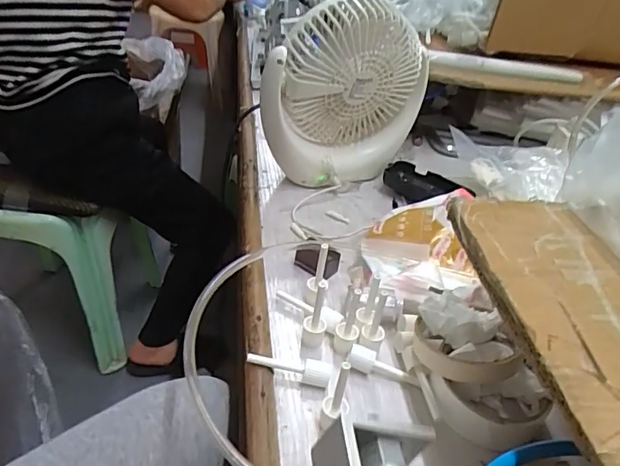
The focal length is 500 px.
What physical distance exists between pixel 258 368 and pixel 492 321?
184mm

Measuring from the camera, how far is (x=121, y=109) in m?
0.996

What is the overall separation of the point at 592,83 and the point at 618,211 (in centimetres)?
47.6

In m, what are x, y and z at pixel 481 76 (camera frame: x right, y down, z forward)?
(0.231, -0.211, 0.677)

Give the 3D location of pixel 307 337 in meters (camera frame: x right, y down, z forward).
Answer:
(-0.002, 0.088, 0.425)

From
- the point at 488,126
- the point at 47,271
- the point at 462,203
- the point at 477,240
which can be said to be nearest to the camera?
the point at 477,240

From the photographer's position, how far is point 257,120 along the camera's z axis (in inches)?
29.03

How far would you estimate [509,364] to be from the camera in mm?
364

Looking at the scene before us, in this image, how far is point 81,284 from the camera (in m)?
1.054

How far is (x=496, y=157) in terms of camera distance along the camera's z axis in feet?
2.007

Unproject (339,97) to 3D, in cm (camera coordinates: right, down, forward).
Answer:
(3.3, -15.1, 56.2)

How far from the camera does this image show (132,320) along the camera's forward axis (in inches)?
59.18

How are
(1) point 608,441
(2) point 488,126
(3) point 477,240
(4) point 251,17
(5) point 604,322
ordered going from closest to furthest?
(1) point 608,441 < (5) point 604,322 < (3) point 477,240 < (2) point 488,126 < (4) point 251,17

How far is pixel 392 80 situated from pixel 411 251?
0.207 m

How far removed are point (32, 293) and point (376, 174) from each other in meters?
1.208

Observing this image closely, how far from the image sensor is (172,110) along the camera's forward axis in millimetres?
1606

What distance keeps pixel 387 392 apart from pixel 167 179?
76.2cm

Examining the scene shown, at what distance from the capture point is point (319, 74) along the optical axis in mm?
545

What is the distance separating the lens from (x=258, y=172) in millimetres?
636

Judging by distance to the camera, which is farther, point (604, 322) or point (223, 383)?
point (223, 383)

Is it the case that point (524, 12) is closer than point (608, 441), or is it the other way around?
point (608, 441)

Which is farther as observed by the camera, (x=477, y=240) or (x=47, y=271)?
(x=47, y=271)

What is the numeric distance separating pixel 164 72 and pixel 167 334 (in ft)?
2.382
